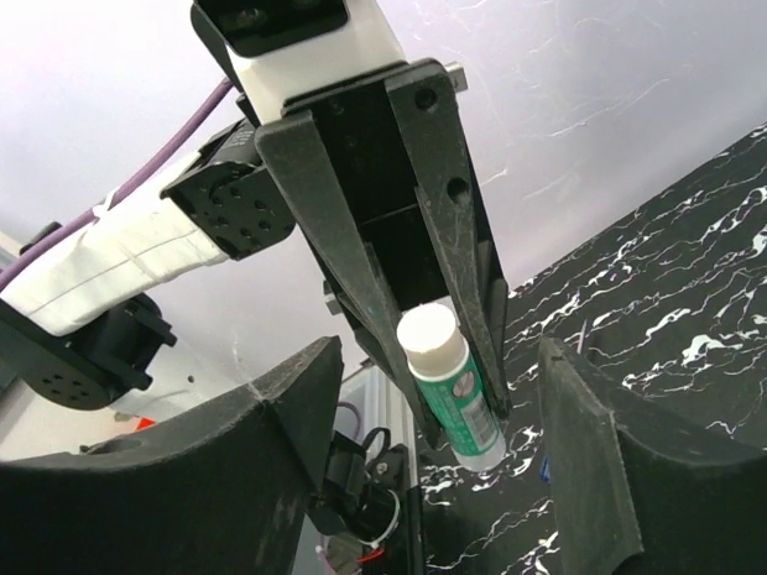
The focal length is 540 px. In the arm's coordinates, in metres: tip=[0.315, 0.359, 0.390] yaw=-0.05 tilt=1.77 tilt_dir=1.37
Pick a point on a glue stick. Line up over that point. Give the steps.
Glue stick: pixel (432, 340)
Spot straight below the gripper: (443, 353)
Offset right in the image: about -0.002 m
Offset up in the image: about 0.005 m
Image right, in the arm's axes = (cos(yaw), sin(yaw)) = (cos(-0.05), sin(-0.05)) = (0.999, -0.050)
Image up, in the arm's axes = (-sin(yaw), cos(yaw)) = (0.050, 0.999)
Move = offset right * image right + offset up * image up = -0.002 * (0.999, -0.050) + 0.005 * (0.050, 0.999) = (-0.002, 0.005) m
Target = tip + move = (0.315, 0.359) + (-0.002, 0.005) = (0.313, 0.364) m
Distance to move = sqrt((-0.002)^2 + 0.005^2) = 0.005 m
Already lined up (within 0.02 m)? 0.005 < 0.02, so yes
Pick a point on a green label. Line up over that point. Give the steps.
Green label: pixel (454, 398)
Spot straight below the gripper: (443, 353)
Offset right in the image: about -0.010 m (as if seen from straight overhead; perspective puts the point's pixel right of the landing spot)
Offset up in the image: about 0.003 m
Image right, in the arm's axes = (cos(yaw), sin(yaw)) = (cos(-0.05), sin(-0.05)) = (0.999, -0.050)
Image up, in the arm's axes = (-sin(yaw), cos(yaw)) = (0.050, 0.999)
Move = offset right * image right + offset up * image up = -0.010 * (0.999, -0.050) + 0.003 * (0.050, 0.999) = (-0.010, 0.003) m
Target = tip + move = (0.315, 0.359) + (-0.010, 0.003) = (0.305, 0.362) m
Distance to move = sqrt((-0.010)^2 + 0.003^2) = 0.010 m
Already lined up (within 0.02 m)? 0.010 < 0.02, so yes
